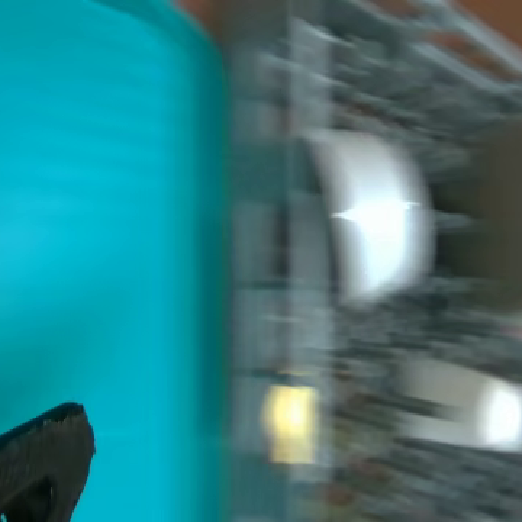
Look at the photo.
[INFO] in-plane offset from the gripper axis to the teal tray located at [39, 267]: Left 14.9 cm, then down 4.1 cm
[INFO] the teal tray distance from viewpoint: 25.2 cm
